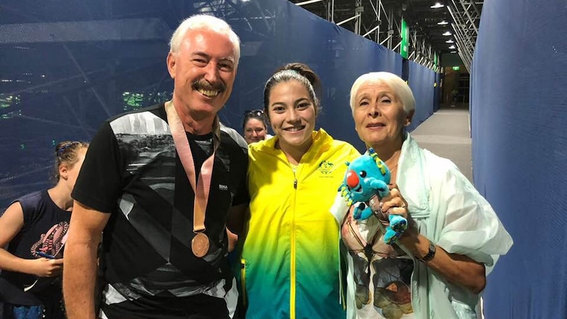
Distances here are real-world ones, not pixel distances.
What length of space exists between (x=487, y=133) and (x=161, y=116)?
3.20m

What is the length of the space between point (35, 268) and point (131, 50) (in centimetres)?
130

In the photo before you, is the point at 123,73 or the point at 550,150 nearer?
the point at 550,150

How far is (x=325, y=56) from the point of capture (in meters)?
5.65

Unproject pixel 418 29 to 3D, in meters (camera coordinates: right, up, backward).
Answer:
(7.19, 6.93, -21.78)

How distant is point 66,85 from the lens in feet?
6.73

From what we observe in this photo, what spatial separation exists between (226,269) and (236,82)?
2281mm

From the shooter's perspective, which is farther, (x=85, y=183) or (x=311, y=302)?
(x=311, y=302)

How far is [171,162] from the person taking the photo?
4.24 feet

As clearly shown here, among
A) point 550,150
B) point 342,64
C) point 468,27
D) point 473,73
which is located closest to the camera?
point 550,150

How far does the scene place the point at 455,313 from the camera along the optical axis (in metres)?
1.25

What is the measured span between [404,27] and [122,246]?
53.5 feet

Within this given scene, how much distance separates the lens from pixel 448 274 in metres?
1.21

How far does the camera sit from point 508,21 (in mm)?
2100

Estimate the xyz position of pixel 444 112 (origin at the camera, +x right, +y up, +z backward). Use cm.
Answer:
(1027, 297, -2591)

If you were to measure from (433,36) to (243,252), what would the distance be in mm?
27260

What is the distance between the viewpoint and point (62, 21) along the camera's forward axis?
2.01 m

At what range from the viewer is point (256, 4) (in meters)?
3.75

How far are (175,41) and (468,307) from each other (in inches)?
49.6

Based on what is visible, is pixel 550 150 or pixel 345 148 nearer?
pixel 550 150

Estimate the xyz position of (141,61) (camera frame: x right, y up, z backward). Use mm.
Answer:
(-865, 598, -2486)

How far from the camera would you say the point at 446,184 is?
4.01 feet

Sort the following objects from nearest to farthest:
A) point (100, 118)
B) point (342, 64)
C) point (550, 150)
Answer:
point (550, 150) < point (100, 118) < point (342, 64)
